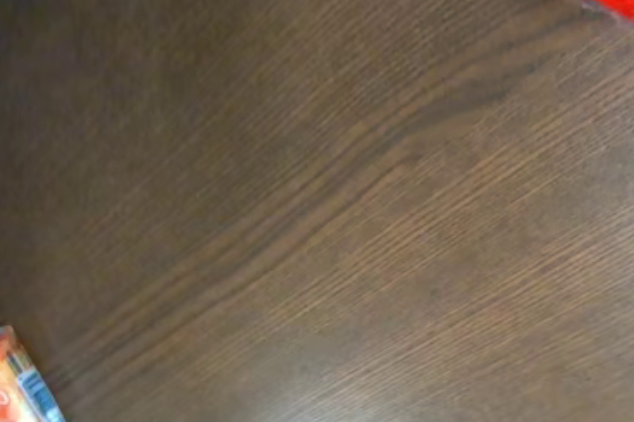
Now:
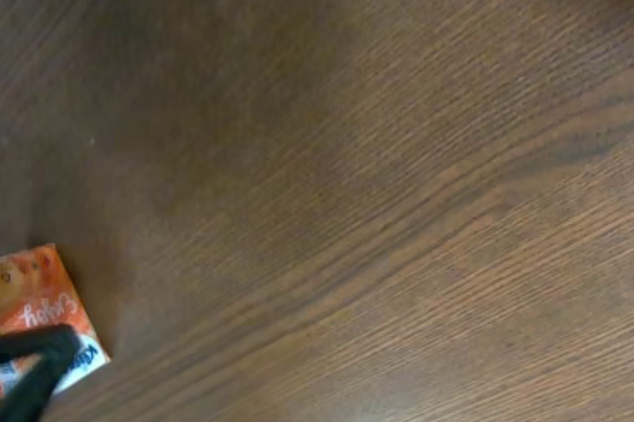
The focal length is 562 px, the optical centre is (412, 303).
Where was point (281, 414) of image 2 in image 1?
[220, 384]
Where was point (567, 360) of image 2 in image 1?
[488, 302]
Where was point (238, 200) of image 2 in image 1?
[154, 171]
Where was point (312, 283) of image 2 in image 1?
[237, 249]
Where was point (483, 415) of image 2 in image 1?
[415, 364]
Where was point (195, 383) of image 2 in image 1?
[130, 362]
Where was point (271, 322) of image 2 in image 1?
[200, 292]
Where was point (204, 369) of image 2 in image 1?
[138, 347]
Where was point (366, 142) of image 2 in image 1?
[274, 102]
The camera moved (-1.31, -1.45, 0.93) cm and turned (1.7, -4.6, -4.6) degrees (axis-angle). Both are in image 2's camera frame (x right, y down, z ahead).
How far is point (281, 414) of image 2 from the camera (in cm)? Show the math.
In image 1: (220, 384)
Lens distortion: small
Without the rotation = (220, 384) rotated by (-1.7, 4.6, 4.6) degrees = (262, 385)
Shift in y = 385 - 414 = -29 px
Pixels from centre = 385 - 303 = 82 px
Depth = (focal length * move down - pixels from centre * move ahead) / shift = (562 * (-1.45) - 82 * 0.93) / (-29) = (-814.9 - 76.26) / (-29) = -891.16 / (-29) = 30.7 cm
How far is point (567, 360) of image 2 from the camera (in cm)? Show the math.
In image 1: (488, 302)
Lens distortion: small
Without the rotation = (488, 302) rotated by (-1.7, 4.6, 4.6) degrees = (534, 327)
Shift in x = 534 - 567 = -33 px
Pixels from centre = 534 - 412 = 122 px
Depth = (focal length * move right - pixels from centre * move ahead) / shift = (562 * (-1.31) - 122 * 0.93) / (-33) = (-736.22 - 113.46) / (-33) = -849.68 / (-33) = 25.7 cm
